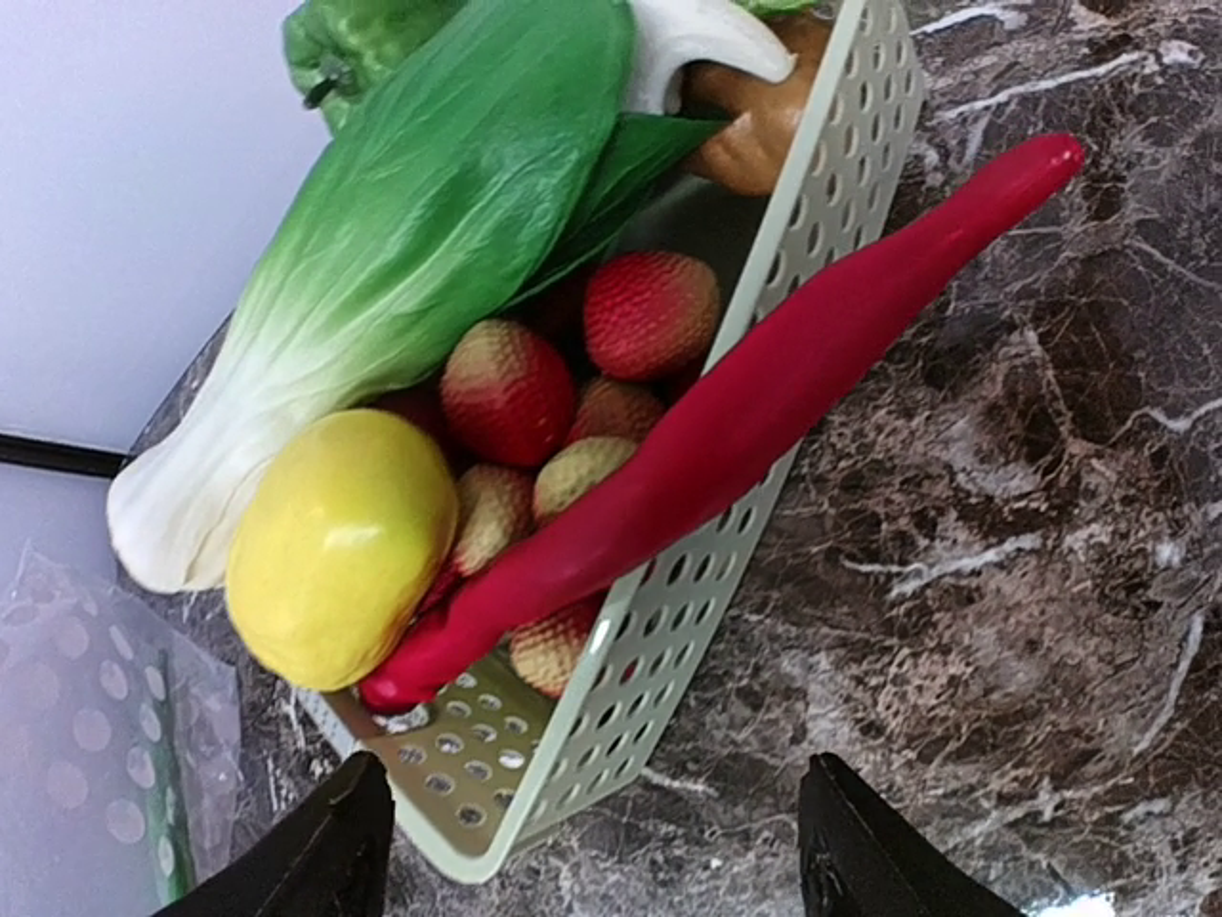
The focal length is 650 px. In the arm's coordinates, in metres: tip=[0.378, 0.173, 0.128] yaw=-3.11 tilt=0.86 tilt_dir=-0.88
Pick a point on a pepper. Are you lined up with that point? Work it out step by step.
Pepper: at (804, 358)
Where the gripper would land if it went straight down: (815, 687)
Gap right in the picture ≈ 0.031 m
Gap up in the picture ≈ 0.068 m
Picture right, in the arm's axes = (cos(yaw), sin(yaw)) = (cos(-3.11), sin(-3.11)) = (-1.000, -0.032)
Picture up, in the arm's axes = (-sin(yaw), cos(yaw)) = (0.032, -1.000)
Move = gap right × picture right + gap up × picture up = 0.031 × (-1.000, -0.032) + 0.068 × (0.032, -1.000) = (-0.029, -0.069) m
Target = tip + move = (0.378, 0.173) + (-0.029, -0.069) = (0.349, 0.104) m
Length of the move = √((-0.029)² + (-0.069)²) = 0.075 m
Lined up (within 0.02 m)? 0.075 ≥ 0.02, so no
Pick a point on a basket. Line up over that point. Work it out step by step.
Basket: at (503, 763)
Where the gripper would land if it went straight down: (815, 687)
Gap right in the picture ≈ -0.089 m
Gap up in the picture ≈ -0.025 m
Picture right, in the arm's axes = (cos(yaw), sin(yaw)) = (cos(-3.11), sin(-3.11)) = (-1.000, -0.032)
Picture up, in the arm's axes = (-sin(yaw), cos(yaw)) = (0.032, -1.000)
Move = gap right × picture right + gap up × picture up = -0.089 × (-1.000, -0.032) + (-0.025) × (0.032, -1.000) = (0.088, 0.028) m
Target = tip + move = (0.378, 0.173) + (0.088, 0.028) = (0.466, 0.201) m
Length of the move = √(0.088² + 0.028²) = 0.092 m
Lined up to begin with (within 0.02 m)? 0.092 ≥ 0.02, so no
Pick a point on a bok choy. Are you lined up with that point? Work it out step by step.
Bok choy: at (434, 205)
Where the gripper would land if it went straight down: (815, 687)
Gap right in the picture ≈ -0.046 m
Gap up in the picture ≈ 0.120 m
Picture right, in the arm's axes = (cos(yaw), sin(yaw)) = (cos(-3.11), sin(-3.11)) = (-1.000, -0.032)
Picture up, in the arm's axes = (-sin(yaw), cos(yaw)) = (0.032, -1.000)
Move = gap right × picture right + gap up × picture up = -0.046 × (-1.000, -0.032) + 0.120 × (0.032, -1.000) = (0.050, -0.119) m
Target = tip + move = (0.378, 0.173) + (0.050, -0.119) = (0.428, 0.054) m
Length of the move = √(0.050² + (-0.119)²) = 0.129 m
Lined up (within 0.02 m)? 0.129 ≥ 0.02, so no
